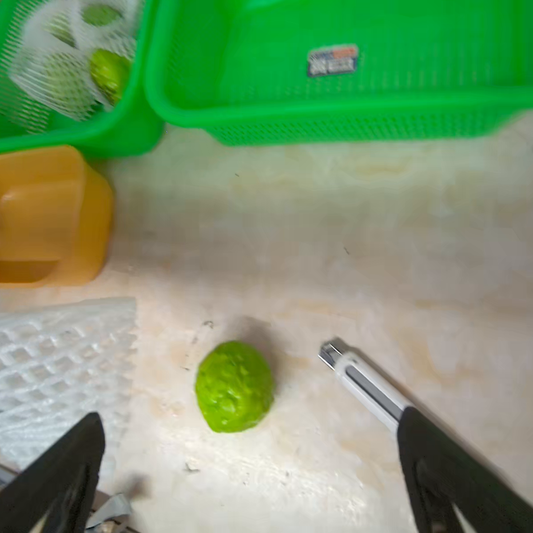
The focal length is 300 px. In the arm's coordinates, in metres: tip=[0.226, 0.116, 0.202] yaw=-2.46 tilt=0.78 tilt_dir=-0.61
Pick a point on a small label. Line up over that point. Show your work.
Small label: pixel (332, 60)
Where the gripper would land: (302, 380)
Error right in the picture ≈ 0.050 m
Error up in the picture ≈ 0.321 m
Picture right, in the arm's axes = (cos(yaw), sin(yaw)) = (cos(-2.46), sin(-2.46)) = (-0.777, -0.630)
Picture up, in the arm's axes = (-sin(yaw), cos(yaw)) = (0.630, -0.777)
Move = error right × picture right + error up × picture up = 0.050 × (-0.777, -0.630) + 0.321 × (0.630, -0.777) = (0.163, -0.281) m
New position = tip + move = (0.226, 0.116) + (0.163, -0.281) = (0.389, -0.165) m
Distance to move = √(0.163² + (-0.281)²) = 0.325 m
Already lined up (within 0.02 m)? 0.325 ≥ 0.02, so no
